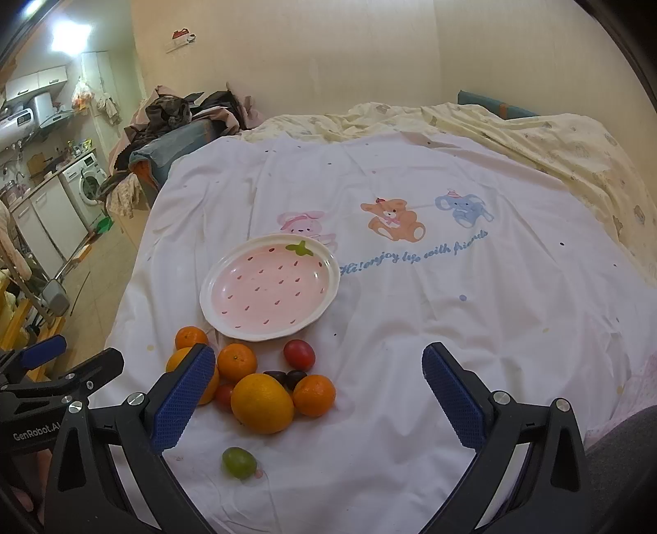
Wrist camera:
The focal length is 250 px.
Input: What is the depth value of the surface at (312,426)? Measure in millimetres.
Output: It's about 210 millimetres away.
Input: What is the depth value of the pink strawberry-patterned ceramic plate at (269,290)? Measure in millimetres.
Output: It's about 365 millimetres away.
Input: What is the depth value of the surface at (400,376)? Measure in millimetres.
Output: It's about 234 millimetres away.
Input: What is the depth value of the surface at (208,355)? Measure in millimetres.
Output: It's about 106 millimetres away.
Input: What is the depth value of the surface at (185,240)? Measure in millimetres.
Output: It's about 447 millimetres away.
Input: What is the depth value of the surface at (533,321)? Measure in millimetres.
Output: It's about 241 millimetres away.
